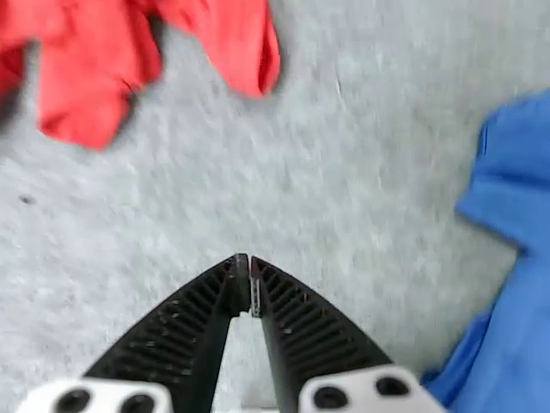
### Quick one: depth of point column 223, row 30? Measure in m. A rough figure will do.
0.23 m

### closer one? point column 275, row 327 / point column 39, row 366
point column 275, row 327

### Is the camera closer to point column 413, row 119 than to point column 302, row 384?
no

### If you stretched a string from point column 302, row 384 straight to point column 144, row 212, how long would it be? Measure in m. A rough figure will do.
0.21 m

### camera to point column 144, row 212 distance pls
Measure in m. A rough figure will do.
0.27 m

